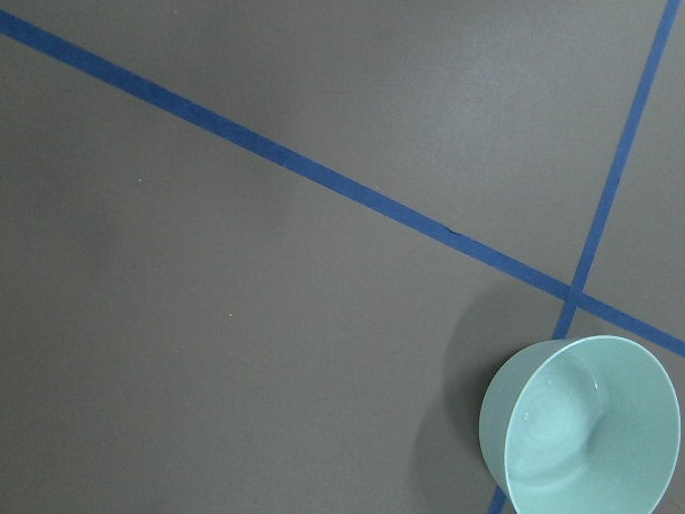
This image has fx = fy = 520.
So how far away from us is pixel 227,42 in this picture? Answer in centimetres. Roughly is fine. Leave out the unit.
27
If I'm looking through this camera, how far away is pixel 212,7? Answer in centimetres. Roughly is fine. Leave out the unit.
27
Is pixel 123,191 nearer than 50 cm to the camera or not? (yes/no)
yes
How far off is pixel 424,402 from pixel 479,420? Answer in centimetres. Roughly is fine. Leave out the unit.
3
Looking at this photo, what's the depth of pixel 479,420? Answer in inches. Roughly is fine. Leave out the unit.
12
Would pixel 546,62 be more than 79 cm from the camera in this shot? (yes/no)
no
